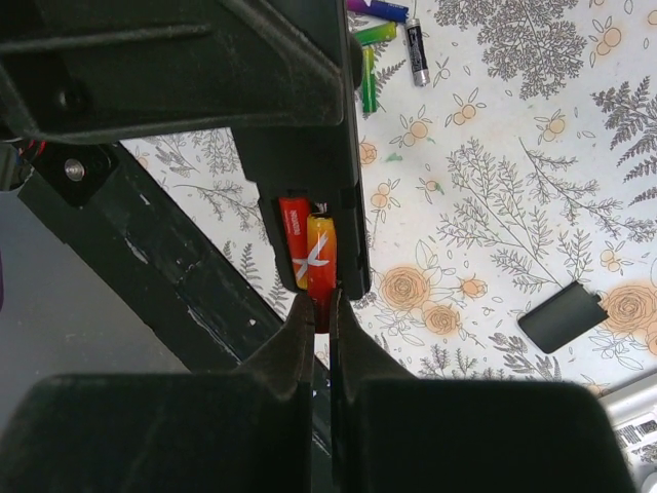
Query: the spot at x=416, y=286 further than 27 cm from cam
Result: yep
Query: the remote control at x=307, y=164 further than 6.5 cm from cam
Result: yep
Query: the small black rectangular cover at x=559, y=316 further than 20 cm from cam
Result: yep
